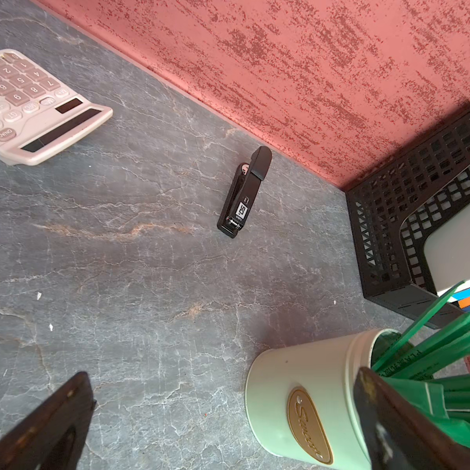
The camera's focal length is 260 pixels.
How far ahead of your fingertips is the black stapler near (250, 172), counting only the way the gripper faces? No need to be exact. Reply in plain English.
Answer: In the pointing direction, the distance still to close between the jaws and the black stapler near (250, 172) is 33 cm.
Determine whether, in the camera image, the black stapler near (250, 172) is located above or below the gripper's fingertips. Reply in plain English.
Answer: In the camera image, the black stapler near (250, 172) is above the gripper's fingertips.
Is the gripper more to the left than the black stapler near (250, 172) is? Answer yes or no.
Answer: yes
